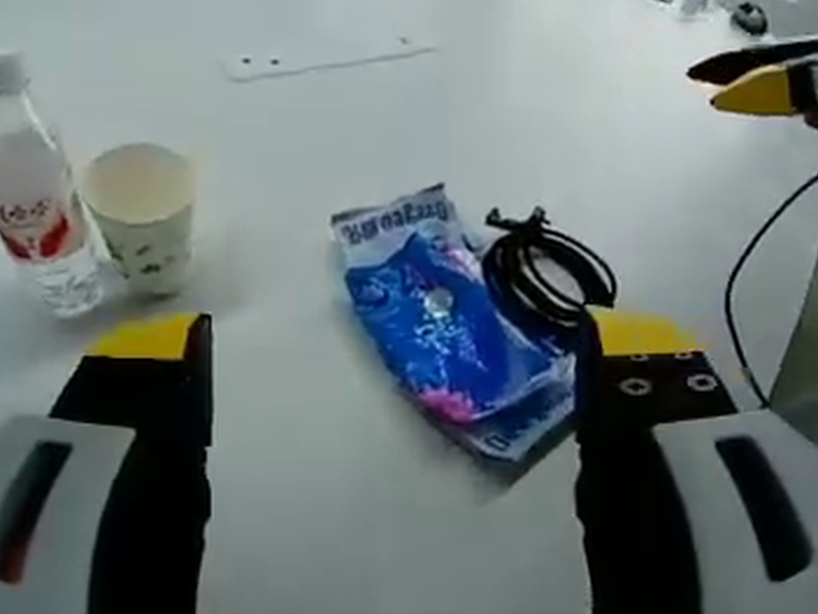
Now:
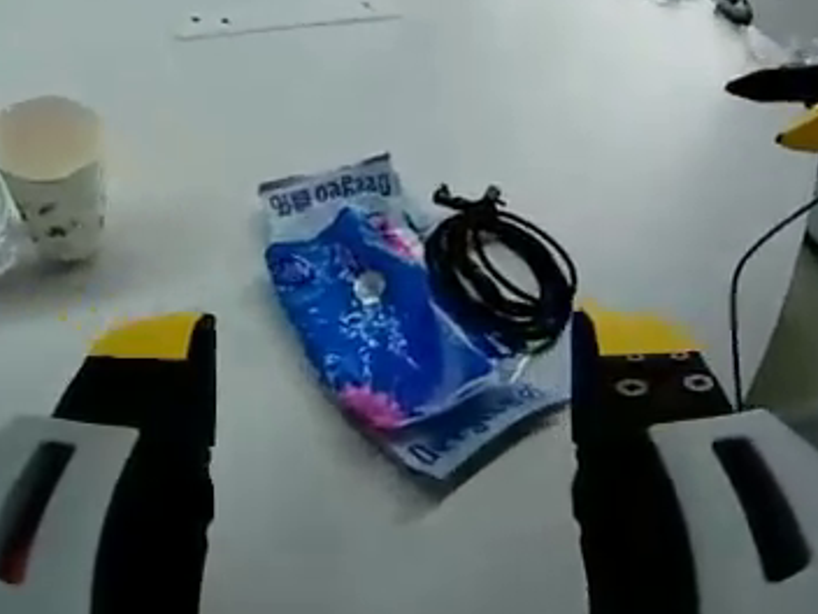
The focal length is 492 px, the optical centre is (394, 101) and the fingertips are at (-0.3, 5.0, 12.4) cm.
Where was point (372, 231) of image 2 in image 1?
[438, 253]
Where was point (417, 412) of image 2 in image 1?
[488, 407]
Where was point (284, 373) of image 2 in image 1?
[363, 380]
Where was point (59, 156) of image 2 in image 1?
[156, 200]
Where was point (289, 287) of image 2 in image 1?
[368, 306]
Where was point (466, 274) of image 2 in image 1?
[521, 286]
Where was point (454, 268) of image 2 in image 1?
[510, 282]
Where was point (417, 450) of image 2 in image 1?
[491, 439]
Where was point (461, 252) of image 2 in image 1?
[515, 267]
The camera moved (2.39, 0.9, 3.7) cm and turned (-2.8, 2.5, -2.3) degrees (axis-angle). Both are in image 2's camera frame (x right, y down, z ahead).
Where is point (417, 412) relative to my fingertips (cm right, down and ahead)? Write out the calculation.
Match in image 1: (488, 407)
Lens distortion: too large to triangulate
Estimated depth ≈ 19.8 cm
Right of the camera ≈ 1.1 cm
Down from the camera ≈ 14.6 cm
Offset = (right, down, depth) - fingertips = (1.1, 14.6, 19.8) - (-0.3, 5.0, 12.4) = (1.4, 9.6, 7.4) cm
Would the fingertips close on that exact spot? no
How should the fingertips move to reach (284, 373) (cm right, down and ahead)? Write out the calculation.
Match in image 1: (363, 380)
Lens distortion: too large to triangulate
Estimated depth ≈ 22.6 cm
Right of the camera ≈ -5.8 cm
Down from the camera ≈ 14.3 cm
Offset = (right, down, depth) - fingertips = (-5.8, 14.3, 22.6) - (-0.3, 5.0, 12.4) = (-5.5, 9.3, 10.2) cm
Would the fingertips close on that exact spot? no
